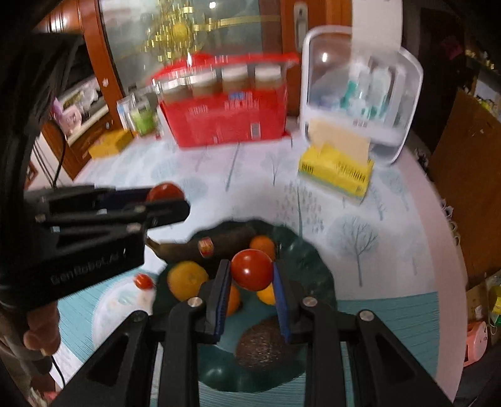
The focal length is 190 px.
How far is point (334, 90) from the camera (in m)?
0.34
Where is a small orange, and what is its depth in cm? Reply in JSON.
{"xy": [261, 242], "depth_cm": 24.5}
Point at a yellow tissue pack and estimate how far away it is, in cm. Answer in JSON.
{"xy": [331, 167], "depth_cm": 30.4}
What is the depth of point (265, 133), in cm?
42.5
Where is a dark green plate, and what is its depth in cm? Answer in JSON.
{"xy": [219, 370], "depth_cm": 17.2}
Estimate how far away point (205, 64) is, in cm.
29.1
